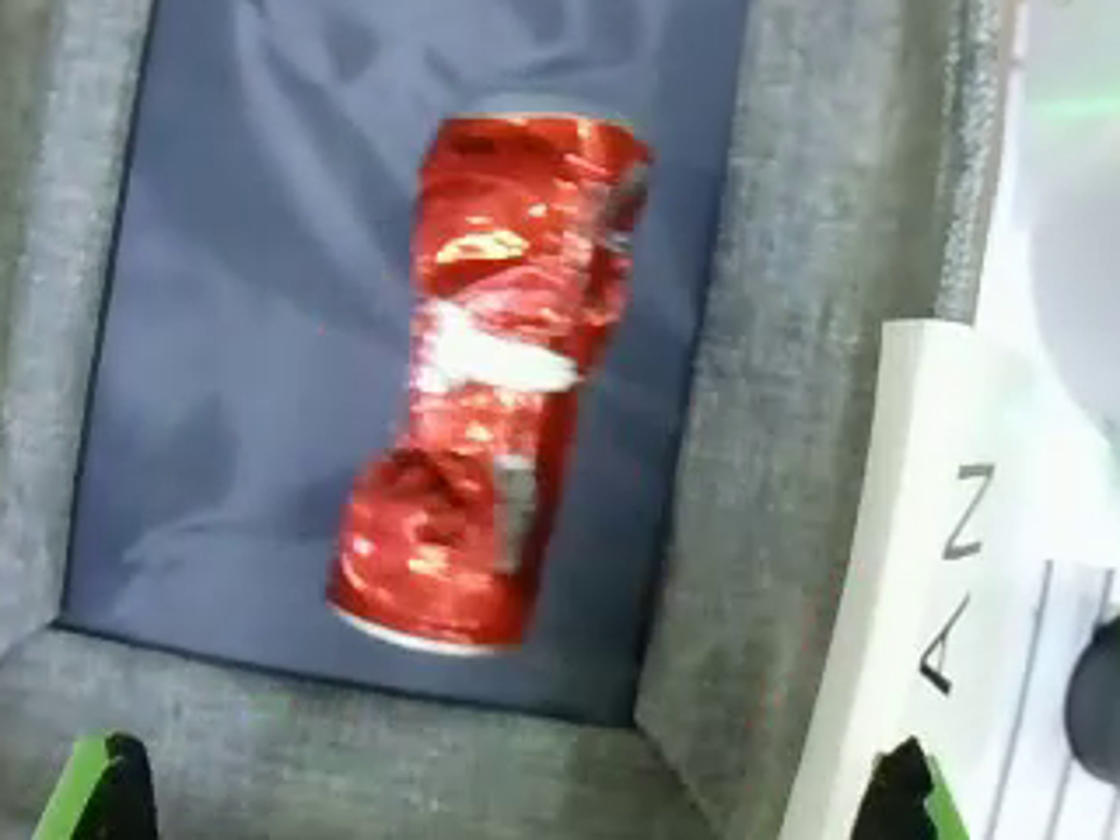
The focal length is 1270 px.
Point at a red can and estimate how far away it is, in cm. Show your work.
Location: (530, 187)
Endpoints: (430, 647), (552, 108)
Span in the image = √((552 − 430)² + (647 − 108)²) = 553 px
Physical span ≈ 13.3 cm
Distance from the camera = focal length × physical span / span in the image = 1270 × 13.3 / 553 = 30.5 cm
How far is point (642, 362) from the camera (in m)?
0.325
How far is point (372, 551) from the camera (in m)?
0.303
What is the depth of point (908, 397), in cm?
24.0
